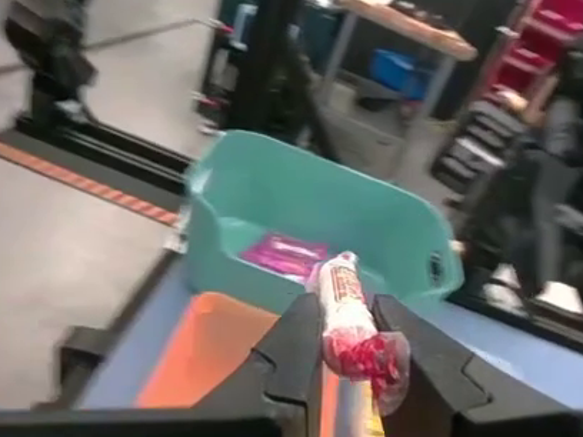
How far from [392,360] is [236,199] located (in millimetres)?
498

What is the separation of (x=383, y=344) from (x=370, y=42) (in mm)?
3730

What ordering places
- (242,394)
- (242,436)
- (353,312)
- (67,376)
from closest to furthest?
(242,436) < (242,394) < (353,312) < (67,376)

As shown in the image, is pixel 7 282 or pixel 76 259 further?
pixel 76 259

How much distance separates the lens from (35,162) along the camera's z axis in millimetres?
1935

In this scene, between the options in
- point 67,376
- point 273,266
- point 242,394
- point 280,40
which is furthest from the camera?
point 273,266

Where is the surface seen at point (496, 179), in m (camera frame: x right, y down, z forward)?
(0.124, -0.024, 0.275)

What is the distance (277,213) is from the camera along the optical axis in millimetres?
578

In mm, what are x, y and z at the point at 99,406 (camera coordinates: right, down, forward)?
(-142, 139, 341)

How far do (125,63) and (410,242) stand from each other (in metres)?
3.030

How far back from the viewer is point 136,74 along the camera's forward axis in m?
3.021

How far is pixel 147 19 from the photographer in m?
4.036

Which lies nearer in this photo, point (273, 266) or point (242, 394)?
point (242, 394)

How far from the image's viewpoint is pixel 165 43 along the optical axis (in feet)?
12.105

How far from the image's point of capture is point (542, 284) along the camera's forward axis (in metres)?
0.221

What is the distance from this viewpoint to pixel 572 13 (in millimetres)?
3468

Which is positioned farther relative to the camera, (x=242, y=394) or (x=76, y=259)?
(x=76, y=259)

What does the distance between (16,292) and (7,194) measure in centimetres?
50.1

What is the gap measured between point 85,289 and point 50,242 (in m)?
0.252

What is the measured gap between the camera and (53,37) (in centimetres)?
54.3

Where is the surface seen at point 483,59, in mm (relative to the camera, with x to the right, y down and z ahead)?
(1569, -1297, 3745)

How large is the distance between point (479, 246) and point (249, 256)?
294mm

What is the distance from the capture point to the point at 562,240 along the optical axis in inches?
11.07
